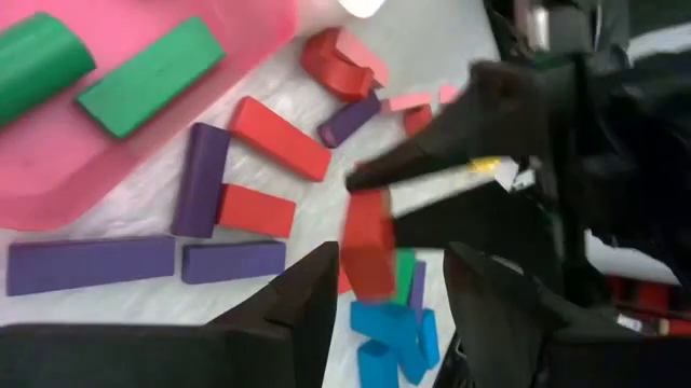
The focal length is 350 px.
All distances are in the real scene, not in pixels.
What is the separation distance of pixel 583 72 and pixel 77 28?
0.248 metres

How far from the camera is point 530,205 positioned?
15.5cm

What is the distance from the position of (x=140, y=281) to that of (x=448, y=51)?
452mm

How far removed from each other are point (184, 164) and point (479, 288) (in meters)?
0.216

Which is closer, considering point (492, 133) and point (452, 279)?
point (452, 279)

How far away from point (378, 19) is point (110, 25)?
257 mm

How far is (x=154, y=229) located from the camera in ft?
0.736

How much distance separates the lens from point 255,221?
0.259 metres

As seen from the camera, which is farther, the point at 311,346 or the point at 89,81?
the point at 89,81

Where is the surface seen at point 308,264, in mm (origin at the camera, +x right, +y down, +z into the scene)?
(-10, 17, 87)

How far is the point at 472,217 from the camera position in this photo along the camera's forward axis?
0.512 feet

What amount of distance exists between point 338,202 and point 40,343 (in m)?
0.304

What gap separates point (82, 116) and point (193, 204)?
7.7 centimetres

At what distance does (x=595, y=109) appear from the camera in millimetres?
123

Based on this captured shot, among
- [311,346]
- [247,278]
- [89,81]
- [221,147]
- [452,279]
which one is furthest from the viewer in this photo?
[247,278]

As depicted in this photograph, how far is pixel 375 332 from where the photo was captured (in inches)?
13.22

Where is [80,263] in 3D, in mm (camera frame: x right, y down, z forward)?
(-145, 35, 186)

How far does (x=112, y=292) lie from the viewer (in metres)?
0.209

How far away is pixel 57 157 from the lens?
0.188m

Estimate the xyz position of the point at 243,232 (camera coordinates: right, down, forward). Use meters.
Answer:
(-0.081, 0.027, 0.269)

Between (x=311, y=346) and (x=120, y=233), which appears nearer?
(x=311, y=346)

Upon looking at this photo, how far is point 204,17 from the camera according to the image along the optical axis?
24.0cm

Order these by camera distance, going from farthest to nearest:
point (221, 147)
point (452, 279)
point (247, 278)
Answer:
point (247, 278), point (221, 147), point (452, 279)
